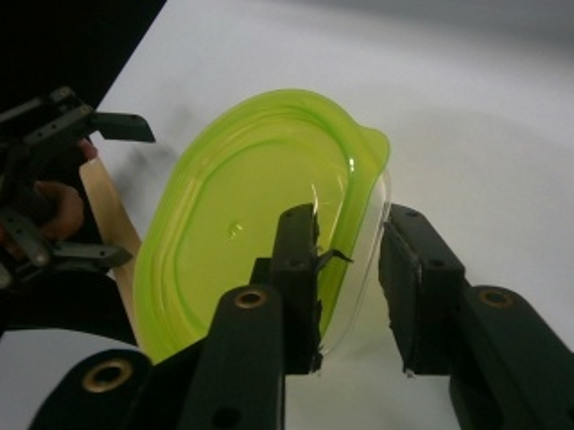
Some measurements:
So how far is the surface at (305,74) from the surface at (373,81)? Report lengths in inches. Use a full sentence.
Between the surface at (305,74) and the surface at (373,81), the distance is 2.2 inches.
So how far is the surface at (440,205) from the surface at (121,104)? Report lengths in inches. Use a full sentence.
Between the surface at (440,205) and the surface at (121,104), the distance is 15.0 inches.
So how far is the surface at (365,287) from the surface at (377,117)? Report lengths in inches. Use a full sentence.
Between the surface at (365,287) and the surface at (377,117), the distance is 3.3 inches.
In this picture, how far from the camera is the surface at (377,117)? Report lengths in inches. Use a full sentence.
The distance between the camera and the surface at (377,117) comes out to 7.5 inches.
